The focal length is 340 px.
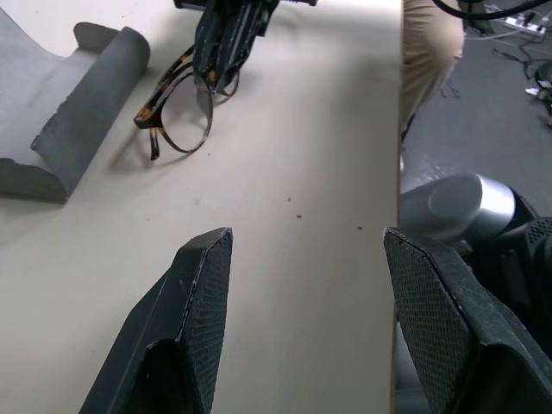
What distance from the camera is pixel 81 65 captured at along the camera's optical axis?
27.5 cm

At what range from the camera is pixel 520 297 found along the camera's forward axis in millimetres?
284

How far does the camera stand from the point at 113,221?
0.612 feet

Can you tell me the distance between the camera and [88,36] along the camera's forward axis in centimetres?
26.2

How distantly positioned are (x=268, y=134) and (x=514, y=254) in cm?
24.9

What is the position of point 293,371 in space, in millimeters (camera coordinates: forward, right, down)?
(142, 7, 69)

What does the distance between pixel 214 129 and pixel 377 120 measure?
122mm

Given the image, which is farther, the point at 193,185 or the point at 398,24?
the point at 398,24

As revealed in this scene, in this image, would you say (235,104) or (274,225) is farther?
(235,104)

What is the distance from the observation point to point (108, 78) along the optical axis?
21.8 cm

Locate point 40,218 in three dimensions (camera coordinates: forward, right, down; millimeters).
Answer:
(185, -132, 5)

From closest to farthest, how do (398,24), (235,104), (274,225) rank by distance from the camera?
(274,225)
(235,104)
(398,24)

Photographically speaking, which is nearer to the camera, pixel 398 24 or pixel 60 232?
pixel 60 232

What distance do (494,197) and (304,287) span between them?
0.297m

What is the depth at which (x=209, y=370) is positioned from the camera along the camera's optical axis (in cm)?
7.3

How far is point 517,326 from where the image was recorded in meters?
0.061

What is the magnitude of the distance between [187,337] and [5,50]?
1.080ft

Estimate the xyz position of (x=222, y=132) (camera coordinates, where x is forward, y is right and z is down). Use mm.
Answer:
(235, -38, -54)

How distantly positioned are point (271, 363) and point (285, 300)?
2.9 cm

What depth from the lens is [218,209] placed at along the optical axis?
0.195m

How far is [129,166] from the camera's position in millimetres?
213

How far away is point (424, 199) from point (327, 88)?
212 millimetres

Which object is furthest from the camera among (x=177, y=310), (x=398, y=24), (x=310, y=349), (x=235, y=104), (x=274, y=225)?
(x=398, y=24)
